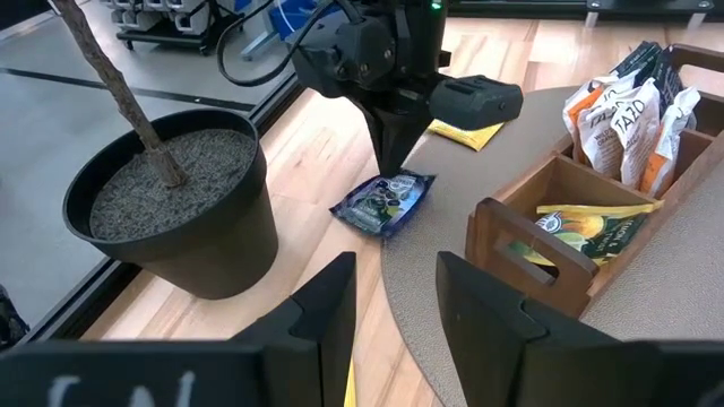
the spot at pixel 61,169 range from camera: 1.97 m
the spot at pixel 467,80 observed depth: 0.24 m
the spot at pixel 11,183 depth value: 1.93 m
measured depth of the spot at pixel 103,133: 2.14 m
